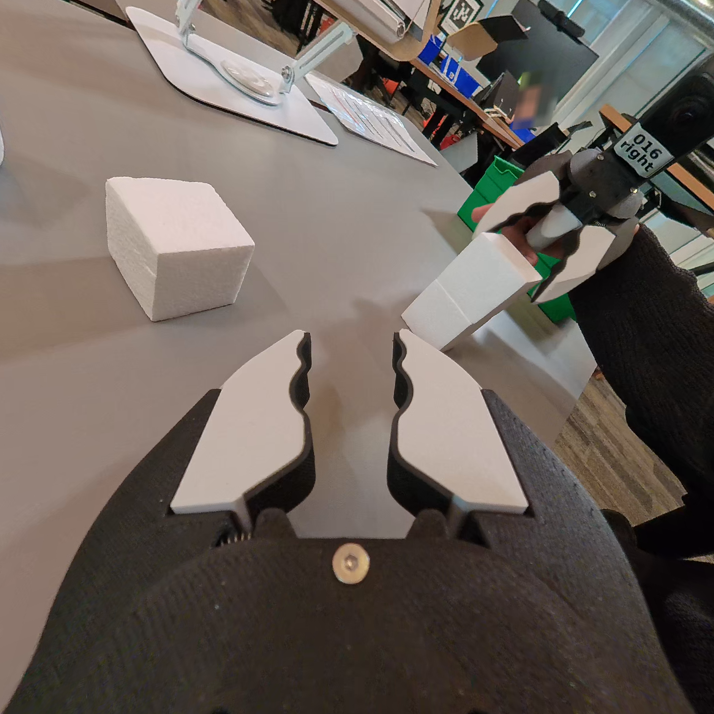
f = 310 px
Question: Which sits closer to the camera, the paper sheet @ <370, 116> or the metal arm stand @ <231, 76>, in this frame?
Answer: The metal arm stand.

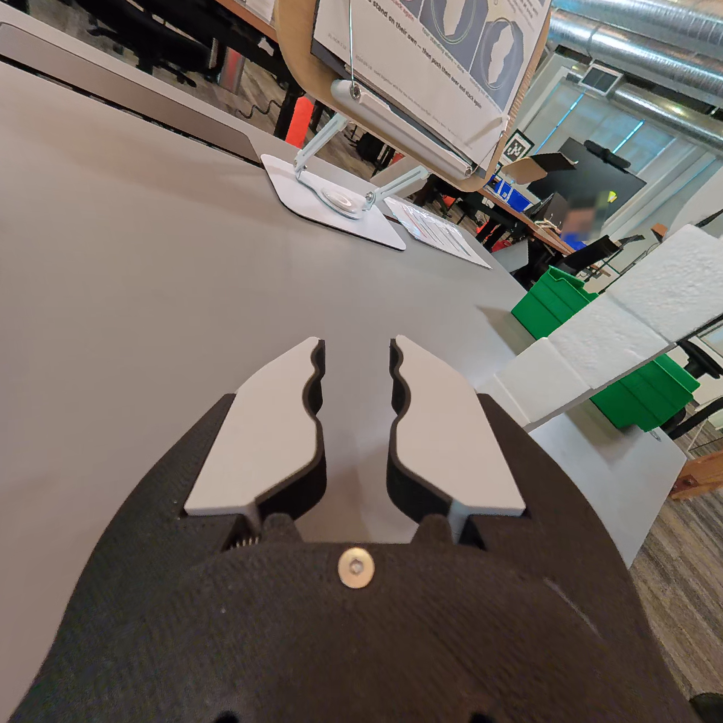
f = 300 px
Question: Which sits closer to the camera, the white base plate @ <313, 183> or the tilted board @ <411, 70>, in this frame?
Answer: The tilted board.

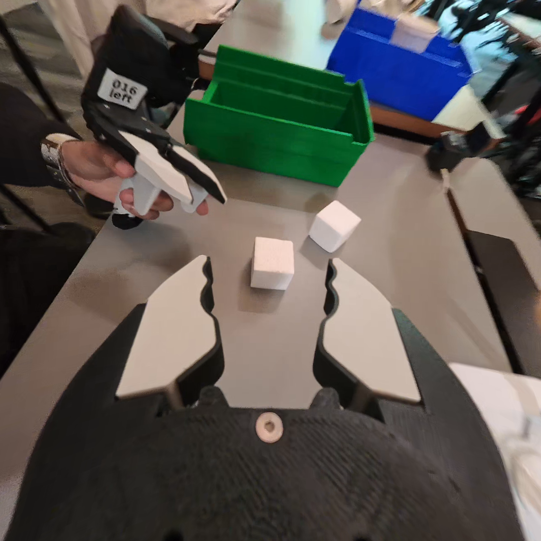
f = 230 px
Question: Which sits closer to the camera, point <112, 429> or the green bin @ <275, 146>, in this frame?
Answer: Point <112, 429>.

